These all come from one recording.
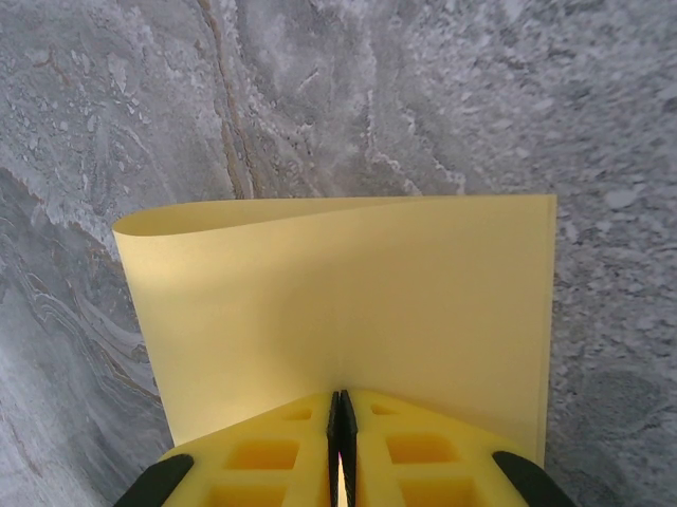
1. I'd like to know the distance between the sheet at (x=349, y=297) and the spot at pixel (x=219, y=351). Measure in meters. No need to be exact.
about 0.04 m
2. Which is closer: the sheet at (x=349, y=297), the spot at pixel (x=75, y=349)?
the sheet at (x=349, y=297)
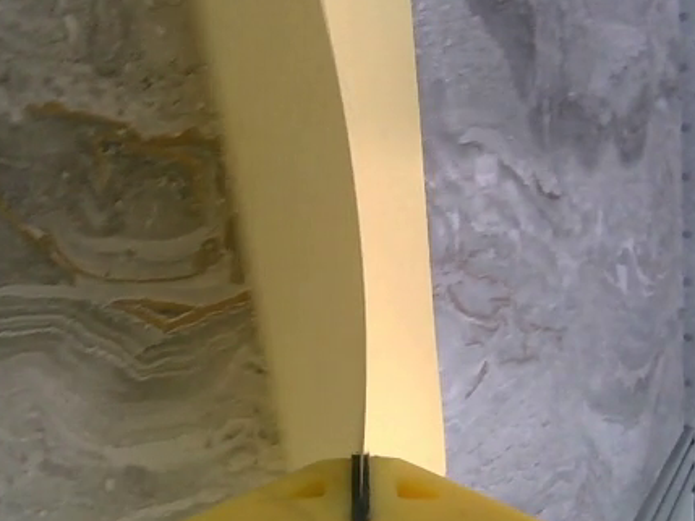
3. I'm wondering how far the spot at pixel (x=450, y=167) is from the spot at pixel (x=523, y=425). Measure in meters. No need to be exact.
about 0.15 m
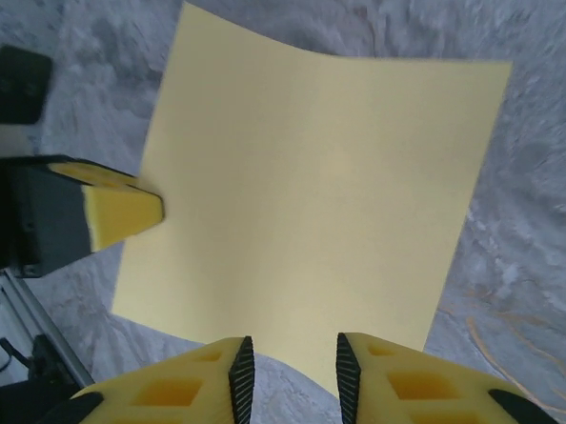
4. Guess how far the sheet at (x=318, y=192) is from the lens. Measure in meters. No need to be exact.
about 0.23 m
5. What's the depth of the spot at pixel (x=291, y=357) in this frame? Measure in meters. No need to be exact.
about 0.23 m
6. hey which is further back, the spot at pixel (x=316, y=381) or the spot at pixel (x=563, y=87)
the spot at pixel (x=316, y=381)
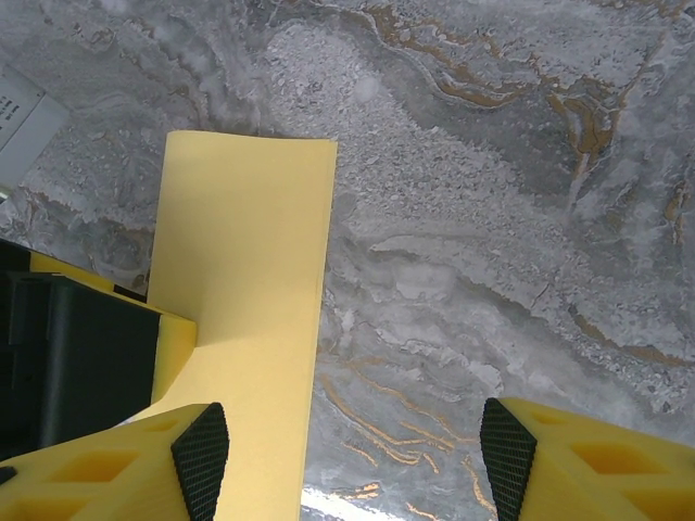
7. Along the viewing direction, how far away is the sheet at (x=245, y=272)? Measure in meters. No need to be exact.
about 0.21 m
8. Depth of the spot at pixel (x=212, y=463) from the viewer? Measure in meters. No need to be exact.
about 0.09 m
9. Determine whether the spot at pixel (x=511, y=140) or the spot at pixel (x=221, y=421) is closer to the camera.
the spot at pixel (x=221, y=421)
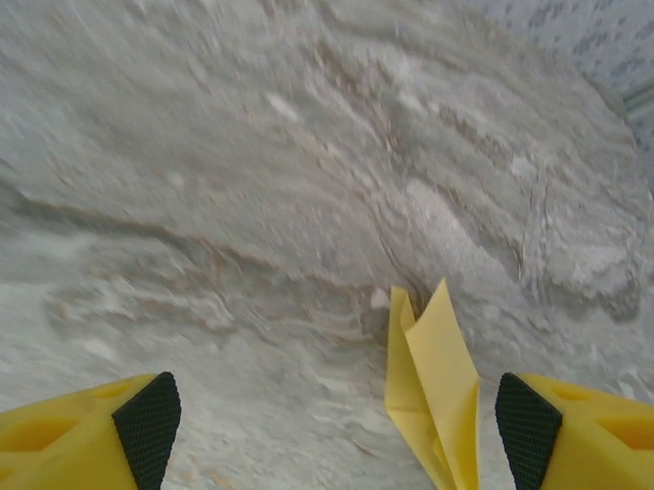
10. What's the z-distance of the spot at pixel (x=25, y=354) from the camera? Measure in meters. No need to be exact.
about 0.21 m
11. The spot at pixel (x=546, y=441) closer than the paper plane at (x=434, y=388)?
yes
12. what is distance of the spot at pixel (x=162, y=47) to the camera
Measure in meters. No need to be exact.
about 0.30 m
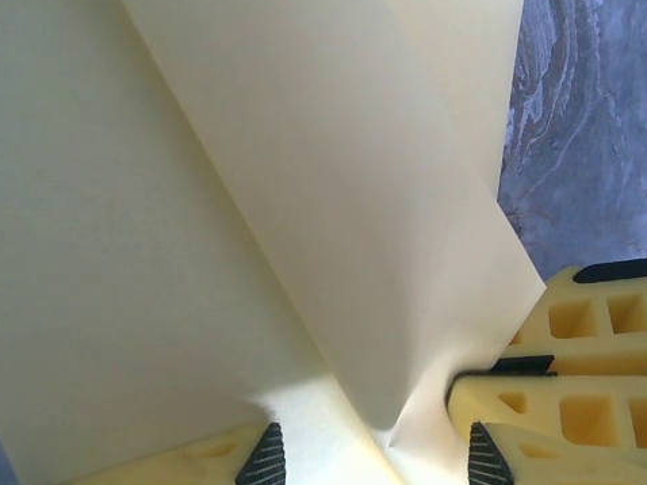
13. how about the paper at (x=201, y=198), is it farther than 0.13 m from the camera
no
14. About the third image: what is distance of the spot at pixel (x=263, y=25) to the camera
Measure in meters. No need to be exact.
about 0.27 m
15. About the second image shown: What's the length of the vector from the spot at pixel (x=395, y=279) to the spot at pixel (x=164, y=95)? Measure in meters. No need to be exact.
about 0.11 m
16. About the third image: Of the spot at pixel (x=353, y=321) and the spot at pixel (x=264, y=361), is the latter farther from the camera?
yes
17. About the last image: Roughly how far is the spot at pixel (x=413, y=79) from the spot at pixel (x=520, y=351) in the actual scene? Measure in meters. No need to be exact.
about 0.06 m
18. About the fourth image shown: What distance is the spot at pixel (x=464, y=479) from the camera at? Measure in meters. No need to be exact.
about 0.16 m
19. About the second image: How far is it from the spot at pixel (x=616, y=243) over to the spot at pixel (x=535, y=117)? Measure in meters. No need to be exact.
about 0.17 m
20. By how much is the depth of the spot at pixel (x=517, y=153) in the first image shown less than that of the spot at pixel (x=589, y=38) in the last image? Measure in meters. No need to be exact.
0.06 m
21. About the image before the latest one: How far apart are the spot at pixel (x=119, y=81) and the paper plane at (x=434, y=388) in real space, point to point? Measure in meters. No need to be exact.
about 0.32 m
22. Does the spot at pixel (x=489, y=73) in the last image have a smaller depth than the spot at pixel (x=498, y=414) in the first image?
no
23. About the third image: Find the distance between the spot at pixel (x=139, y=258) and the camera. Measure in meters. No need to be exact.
about 0.23 m
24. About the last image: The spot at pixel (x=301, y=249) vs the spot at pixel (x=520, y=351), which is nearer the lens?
the spot at pixel (x=301, y=249)
